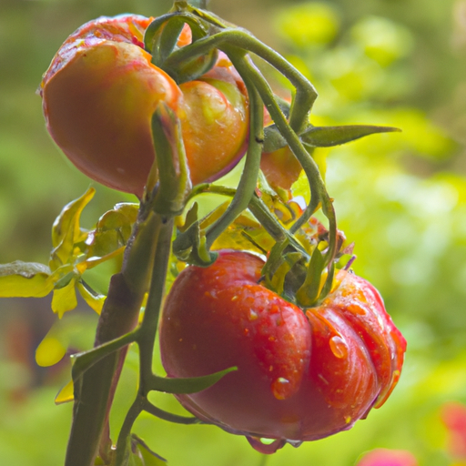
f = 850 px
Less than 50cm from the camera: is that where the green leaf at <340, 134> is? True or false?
true
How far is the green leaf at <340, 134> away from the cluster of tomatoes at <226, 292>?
76mm
